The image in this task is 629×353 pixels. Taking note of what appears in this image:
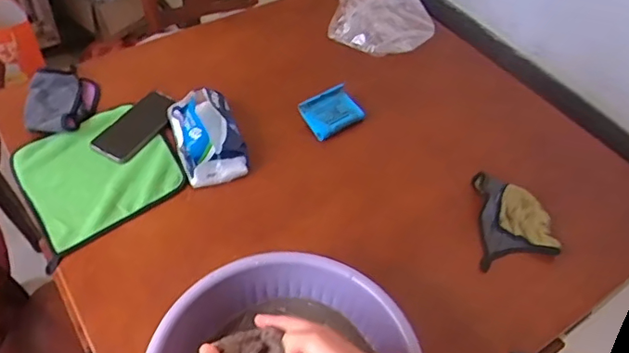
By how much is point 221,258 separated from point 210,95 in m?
0.292

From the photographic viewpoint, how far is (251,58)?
1.110 metres

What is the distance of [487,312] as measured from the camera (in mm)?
751

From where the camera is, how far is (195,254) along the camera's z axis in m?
0.780

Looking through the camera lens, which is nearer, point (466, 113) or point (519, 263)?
point (519, 263)

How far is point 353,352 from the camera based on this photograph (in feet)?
1.640

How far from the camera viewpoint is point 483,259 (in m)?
0.793

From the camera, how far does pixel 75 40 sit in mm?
2056

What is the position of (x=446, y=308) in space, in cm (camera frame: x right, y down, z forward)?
(18.3, 18.3, 75.3)

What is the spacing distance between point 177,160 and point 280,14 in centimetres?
42.5

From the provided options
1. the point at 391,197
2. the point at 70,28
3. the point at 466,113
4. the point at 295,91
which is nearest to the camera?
the point at 391,197

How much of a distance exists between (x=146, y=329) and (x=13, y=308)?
492mm

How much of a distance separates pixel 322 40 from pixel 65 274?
0.683 m

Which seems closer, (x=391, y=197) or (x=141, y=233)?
(x=141, y=233)

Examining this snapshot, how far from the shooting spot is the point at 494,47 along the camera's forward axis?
2125 millimetres

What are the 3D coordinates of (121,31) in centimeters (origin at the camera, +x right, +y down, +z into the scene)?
(-72.7, -54.7, 203.9)

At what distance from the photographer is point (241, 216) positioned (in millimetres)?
814

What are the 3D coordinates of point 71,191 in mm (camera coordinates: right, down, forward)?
(-371, 23, 831)

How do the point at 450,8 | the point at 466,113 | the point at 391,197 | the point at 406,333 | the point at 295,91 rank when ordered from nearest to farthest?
the point at 406,333 → the point at 391,197 → the point at 466,113 → the point at 295,91 → the point at 450,8

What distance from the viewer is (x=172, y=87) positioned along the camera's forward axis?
112.0 cm

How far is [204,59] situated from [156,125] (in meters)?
0.231

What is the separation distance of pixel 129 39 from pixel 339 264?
200.5 centimetres

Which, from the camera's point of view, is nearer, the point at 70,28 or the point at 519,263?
the point at 519,263
